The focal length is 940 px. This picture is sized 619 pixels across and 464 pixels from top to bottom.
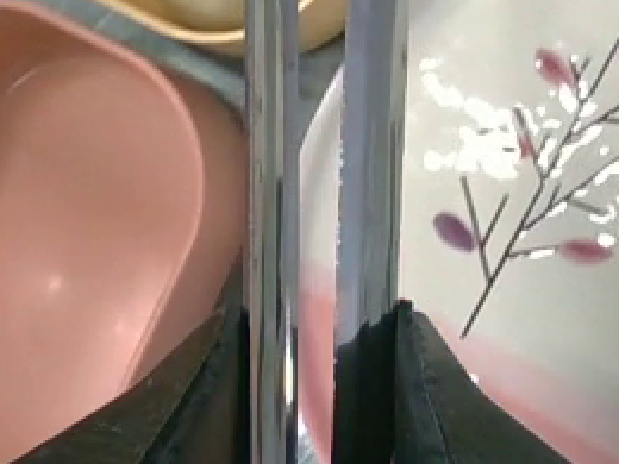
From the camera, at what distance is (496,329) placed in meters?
0.243

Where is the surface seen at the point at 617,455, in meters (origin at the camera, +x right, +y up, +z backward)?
(0.078, -0.057, -0.234)

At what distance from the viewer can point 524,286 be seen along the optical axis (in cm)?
24.0

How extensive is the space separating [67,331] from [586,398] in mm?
152

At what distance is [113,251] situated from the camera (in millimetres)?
280

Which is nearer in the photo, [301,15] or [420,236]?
[301,15]

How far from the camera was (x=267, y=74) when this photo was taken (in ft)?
0.481

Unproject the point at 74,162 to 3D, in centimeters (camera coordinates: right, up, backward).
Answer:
(-7.0, 2.1, -28.4)

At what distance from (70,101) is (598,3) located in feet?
0.506

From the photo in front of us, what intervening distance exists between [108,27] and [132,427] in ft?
0.686

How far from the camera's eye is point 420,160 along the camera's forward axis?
0.248m

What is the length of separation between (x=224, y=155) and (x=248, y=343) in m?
0.107

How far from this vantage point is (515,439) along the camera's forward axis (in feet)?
0.304

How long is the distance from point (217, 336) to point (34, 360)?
0.575 feet

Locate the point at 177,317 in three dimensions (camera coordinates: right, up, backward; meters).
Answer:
(-0.033, -0.022, -0.240)

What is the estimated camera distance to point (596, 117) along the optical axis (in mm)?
234

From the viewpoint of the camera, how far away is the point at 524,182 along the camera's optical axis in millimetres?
240

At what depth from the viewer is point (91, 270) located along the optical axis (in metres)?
0.283
